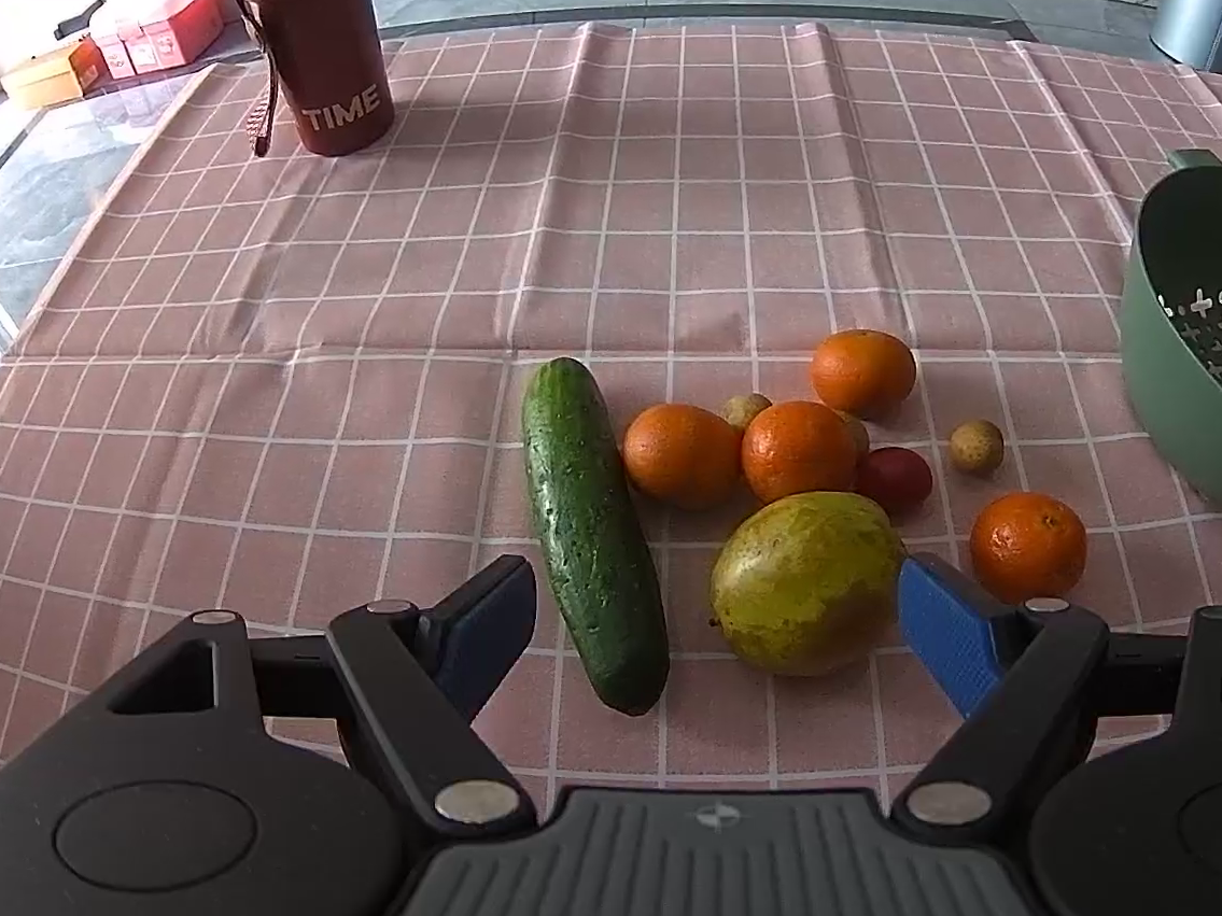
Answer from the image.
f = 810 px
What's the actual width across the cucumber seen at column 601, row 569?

36 millimetres

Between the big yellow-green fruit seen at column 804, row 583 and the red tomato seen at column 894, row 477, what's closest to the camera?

The big yellow-green fruit

